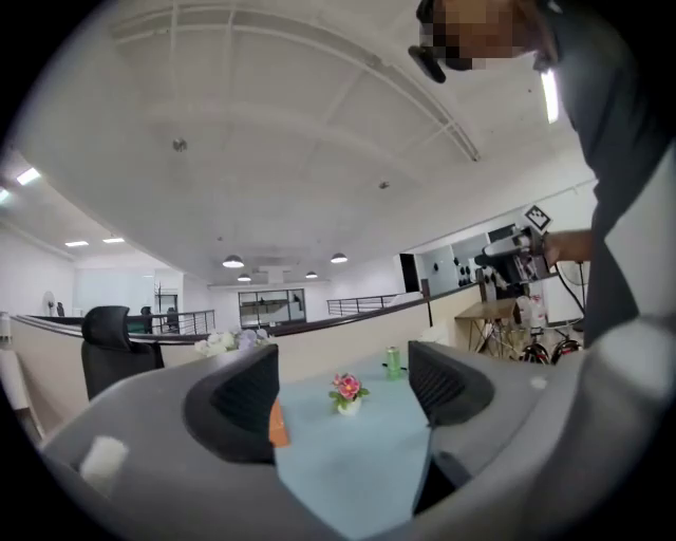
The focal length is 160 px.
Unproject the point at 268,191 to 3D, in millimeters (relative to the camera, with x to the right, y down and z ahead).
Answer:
(-1536, -1737, 3180)

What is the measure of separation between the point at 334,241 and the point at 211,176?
13.943ft

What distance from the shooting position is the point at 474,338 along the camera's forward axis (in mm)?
1475

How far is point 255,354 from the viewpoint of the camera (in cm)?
6.6

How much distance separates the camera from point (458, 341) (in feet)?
4.698

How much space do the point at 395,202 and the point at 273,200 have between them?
3.244 metres

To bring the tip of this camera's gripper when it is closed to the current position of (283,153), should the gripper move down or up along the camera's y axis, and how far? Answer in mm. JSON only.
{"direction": "up", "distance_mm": 2119}

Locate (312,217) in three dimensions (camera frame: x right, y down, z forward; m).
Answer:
(-0.725, -1.487, 4.350)

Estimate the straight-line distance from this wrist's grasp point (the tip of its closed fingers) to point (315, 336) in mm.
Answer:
757

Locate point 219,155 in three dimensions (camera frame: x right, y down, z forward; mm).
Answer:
(-2044, -1965, 2011)

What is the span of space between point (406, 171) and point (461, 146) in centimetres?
126.8

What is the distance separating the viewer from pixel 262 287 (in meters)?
6.690

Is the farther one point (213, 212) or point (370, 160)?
point (213, 212)

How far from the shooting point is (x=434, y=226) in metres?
3.297

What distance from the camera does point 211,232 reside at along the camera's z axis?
151.78 inches

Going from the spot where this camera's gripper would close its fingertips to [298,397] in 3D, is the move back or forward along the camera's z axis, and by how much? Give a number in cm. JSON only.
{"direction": "forward", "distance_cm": 42.5}

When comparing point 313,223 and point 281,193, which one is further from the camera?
point 313,223

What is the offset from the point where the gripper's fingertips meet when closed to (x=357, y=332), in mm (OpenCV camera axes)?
(111, 325, 802)

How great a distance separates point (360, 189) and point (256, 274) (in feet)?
18.139

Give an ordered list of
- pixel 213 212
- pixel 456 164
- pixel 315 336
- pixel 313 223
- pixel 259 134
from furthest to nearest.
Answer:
1. pixel 313 223
2. pixel 213 212
3. pixel 456 164
4. pixel 259 134
5. pixel 315 336

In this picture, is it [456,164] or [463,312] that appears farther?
[456,164]

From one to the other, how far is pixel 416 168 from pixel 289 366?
4.040 meters

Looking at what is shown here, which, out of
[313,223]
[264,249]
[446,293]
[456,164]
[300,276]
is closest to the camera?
[446,293]

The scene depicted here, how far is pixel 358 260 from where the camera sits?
5.792m

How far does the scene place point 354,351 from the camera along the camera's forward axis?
87.9 cm

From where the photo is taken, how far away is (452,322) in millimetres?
1427

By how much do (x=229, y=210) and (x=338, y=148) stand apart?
2924 mm
